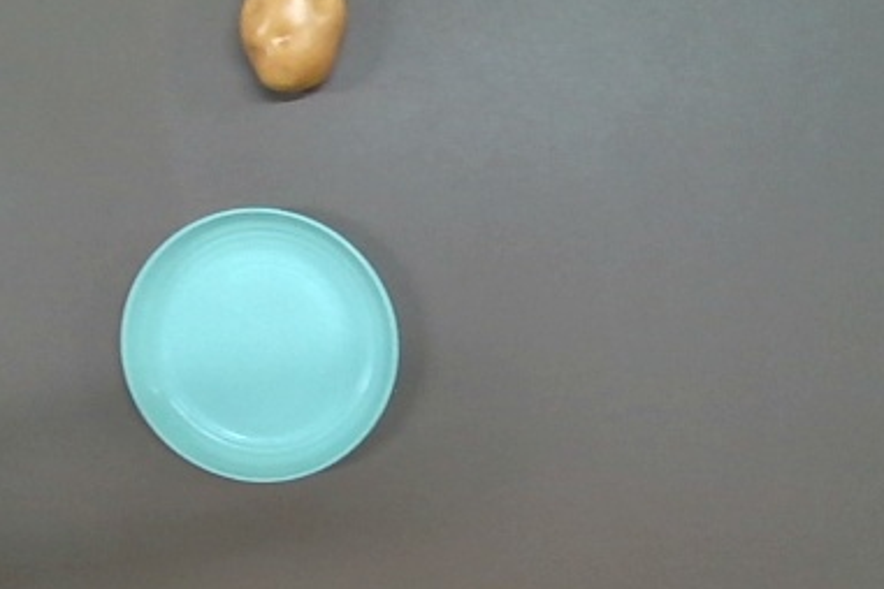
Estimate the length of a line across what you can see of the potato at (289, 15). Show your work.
Physical span ≈ 6.4 cm
Endpoints: (245, 4), (344, 29)
Apparent span = √((344 - 245)² + (29 - 4)²) = 102 px
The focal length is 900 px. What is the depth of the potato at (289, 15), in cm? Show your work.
Distance from the camera = focal length × physical span / apparent span = 900 × 6.4 / 102 = 56.5 cm
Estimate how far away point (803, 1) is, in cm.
59.9
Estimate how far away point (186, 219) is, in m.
0.641
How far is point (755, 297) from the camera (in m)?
0.648
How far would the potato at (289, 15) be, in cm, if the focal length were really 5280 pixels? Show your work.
Distance from the camera = focal length × physical span / apparent span = 5280 × 6.4 / 102 = 331.3 cm
